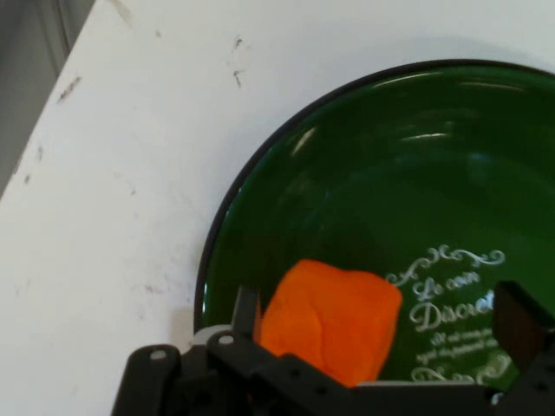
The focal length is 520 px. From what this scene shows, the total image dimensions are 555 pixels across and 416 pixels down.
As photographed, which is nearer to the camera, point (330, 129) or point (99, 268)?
point (330, 129)

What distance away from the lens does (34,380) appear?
273 millimetres

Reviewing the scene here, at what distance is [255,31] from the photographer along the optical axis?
285 mm

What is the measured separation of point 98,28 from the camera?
0.992 ft

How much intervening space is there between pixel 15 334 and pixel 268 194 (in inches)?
6.15

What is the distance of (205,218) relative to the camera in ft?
0.892

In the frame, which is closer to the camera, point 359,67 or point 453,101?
point 453,101

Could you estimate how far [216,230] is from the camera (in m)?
0.238

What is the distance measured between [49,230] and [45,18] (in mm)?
349

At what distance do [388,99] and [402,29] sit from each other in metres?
0.055

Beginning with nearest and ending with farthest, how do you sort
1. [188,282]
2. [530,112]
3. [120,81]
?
[530,112] < [188,282] < [120,81]

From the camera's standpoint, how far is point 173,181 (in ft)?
0.914

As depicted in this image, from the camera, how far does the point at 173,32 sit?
0.964 ft

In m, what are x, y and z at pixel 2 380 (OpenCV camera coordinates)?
(-0.144, 0.091, 0.276)

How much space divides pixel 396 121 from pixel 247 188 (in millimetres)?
76

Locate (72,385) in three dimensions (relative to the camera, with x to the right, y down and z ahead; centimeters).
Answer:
(-10.4, 9.1, 26.9)

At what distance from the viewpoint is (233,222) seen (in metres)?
0.239

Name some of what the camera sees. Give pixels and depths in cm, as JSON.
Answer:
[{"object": "dark green plate", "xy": [390, 172], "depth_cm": 25.1}]
